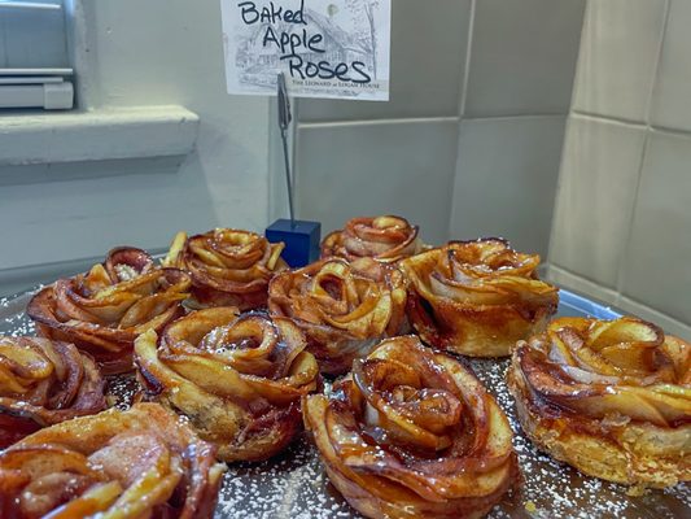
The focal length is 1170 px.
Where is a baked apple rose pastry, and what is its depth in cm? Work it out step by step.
Pixel: (231, 378)
Opposite edges: (136, 341), (300, 408)
Size in pixels = sqrt((300 - 136)**2 + (408 - 341)**2) = 177 px
Real size ~ 7.8 cm
Distance = focal length * real size / size in pixels = 1170 * 7.8 / 177 = 51.6 cm
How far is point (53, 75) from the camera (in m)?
0.664
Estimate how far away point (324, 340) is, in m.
0.561
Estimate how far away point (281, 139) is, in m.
0.721
